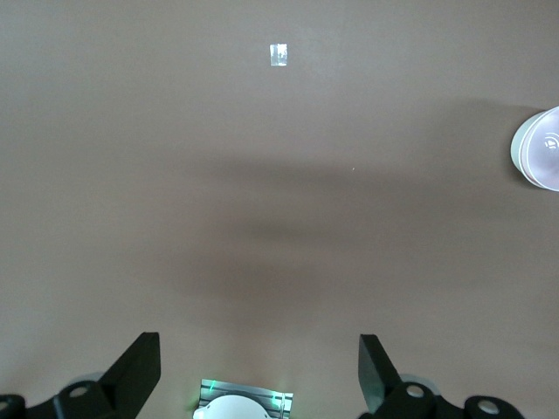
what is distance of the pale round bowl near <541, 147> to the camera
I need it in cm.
47.4 centimetres from the camera.
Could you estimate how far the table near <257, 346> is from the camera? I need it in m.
The table near <257, 346> sits about 0.682 metres away.
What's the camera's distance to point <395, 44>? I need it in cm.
Point <395, 44> sits about 48.4 centimetres away.
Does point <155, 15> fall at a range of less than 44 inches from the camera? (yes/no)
Yes.
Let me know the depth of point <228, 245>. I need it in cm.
61.2 centimetres, roughly.
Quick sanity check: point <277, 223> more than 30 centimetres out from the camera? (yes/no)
Yes.
